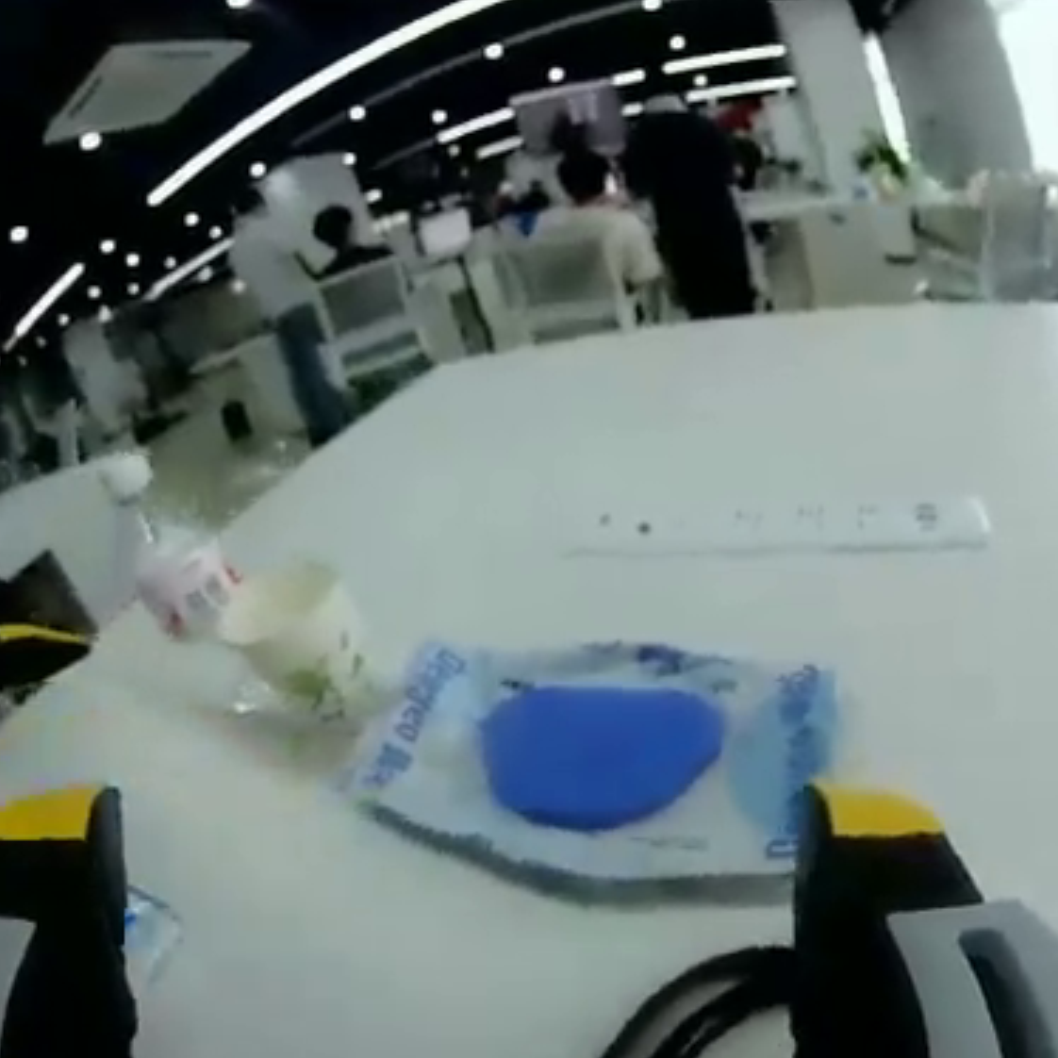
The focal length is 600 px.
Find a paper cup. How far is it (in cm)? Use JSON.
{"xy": [292, 623], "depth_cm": 28.1}
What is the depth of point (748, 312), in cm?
222.9
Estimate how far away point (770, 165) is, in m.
4.039
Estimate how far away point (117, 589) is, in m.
1.788
